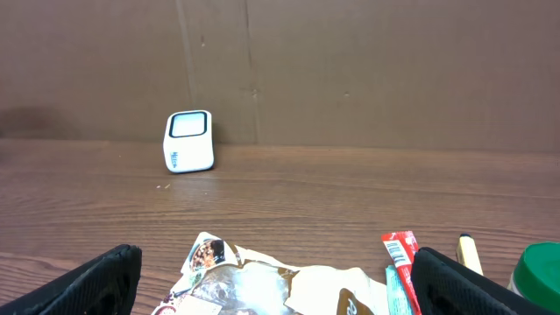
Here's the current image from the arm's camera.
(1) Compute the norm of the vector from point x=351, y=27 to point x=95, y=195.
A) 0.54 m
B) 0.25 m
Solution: A) 0.54 m
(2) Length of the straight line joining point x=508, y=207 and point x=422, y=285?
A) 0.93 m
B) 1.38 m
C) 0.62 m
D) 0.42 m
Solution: D) 0.42 m
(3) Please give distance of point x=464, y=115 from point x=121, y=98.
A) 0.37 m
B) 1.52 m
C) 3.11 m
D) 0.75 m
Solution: D) 0.75 m
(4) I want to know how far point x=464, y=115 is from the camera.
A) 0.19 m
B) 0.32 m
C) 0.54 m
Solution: C) 0.54 m
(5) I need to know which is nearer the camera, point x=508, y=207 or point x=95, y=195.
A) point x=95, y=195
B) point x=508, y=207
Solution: B) point x=508, y=207
